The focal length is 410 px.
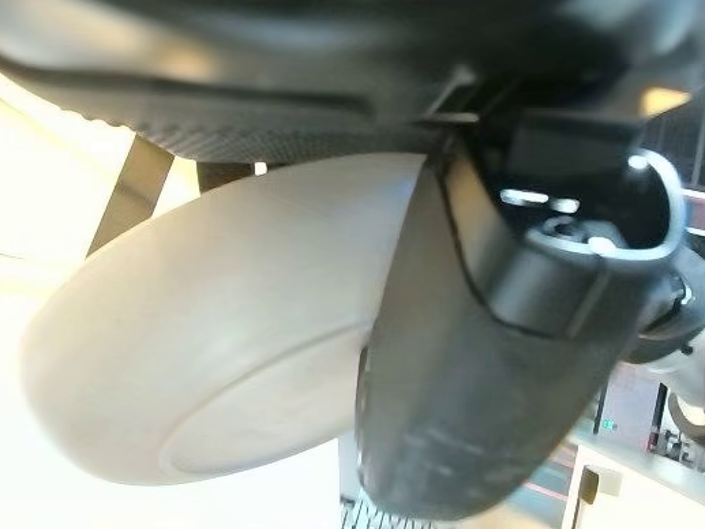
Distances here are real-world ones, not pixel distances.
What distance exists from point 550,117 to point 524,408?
0.143 ft

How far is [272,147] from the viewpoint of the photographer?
7.7cm

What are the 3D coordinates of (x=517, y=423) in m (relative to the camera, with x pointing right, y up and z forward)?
(0.027, -0.026, 0.068)

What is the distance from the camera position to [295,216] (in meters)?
0.086

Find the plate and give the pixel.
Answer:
(221, 323)

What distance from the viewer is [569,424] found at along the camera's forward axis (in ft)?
0.224

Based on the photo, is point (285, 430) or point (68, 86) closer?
point (68, 86)

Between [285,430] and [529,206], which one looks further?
[285,430]

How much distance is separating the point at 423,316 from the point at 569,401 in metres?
0.026

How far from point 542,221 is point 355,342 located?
5.2 cm

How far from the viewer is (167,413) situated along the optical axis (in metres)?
0.100

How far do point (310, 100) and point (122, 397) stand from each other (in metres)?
0.084

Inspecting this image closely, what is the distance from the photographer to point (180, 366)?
0.093 m

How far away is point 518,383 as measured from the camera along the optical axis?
0.062 m

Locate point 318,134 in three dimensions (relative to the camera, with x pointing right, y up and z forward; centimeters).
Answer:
(-0.6, 2.2, 7.1)

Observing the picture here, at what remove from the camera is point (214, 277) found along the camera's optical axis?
0.089 meters

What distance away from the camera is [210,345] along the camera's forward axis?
3.58 inches

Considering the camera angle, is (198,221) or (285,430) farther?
(285,430)
